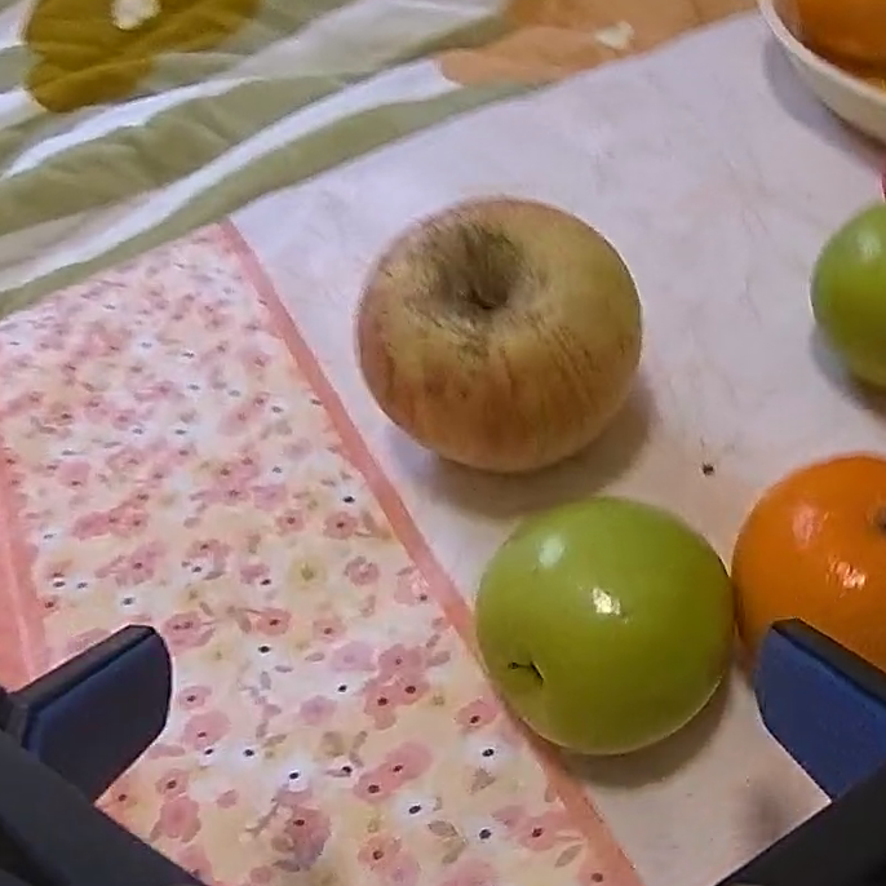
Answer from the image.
Not the length, the width: how wide is the green apple at column 606, row 602?
A. 8.4 centimetres
B. 3.5 centimetres
C. 5.4 centimetres
Answer: C
From where this photo was taken, how far away is the orange at column 856, row 549?
A. 38.3 centimetres
B. 18.5 centimetres
Answer: B
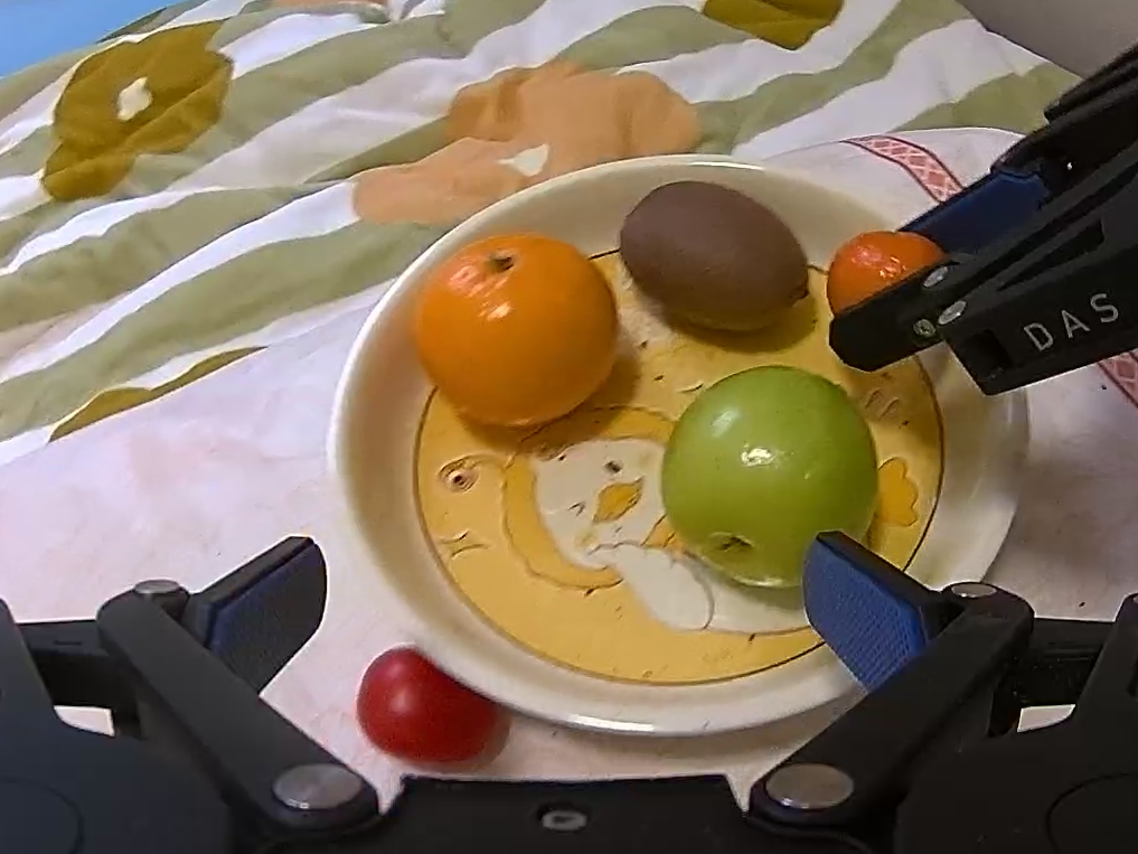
Not the length, the width: how wide is the orange at column 513, row 326?
A. 3.8 centimetres
B. 6.1 centimetres
C. 1.4 centimetres
D. 2.3 centimetres
Answer: B
From where this photo was taken, how far away is the green apple?
A. 11.8 centimetres
B. 7.4 centimetres
C. 18.9 centimetres
D. 4.6 centimetres
Answer: C
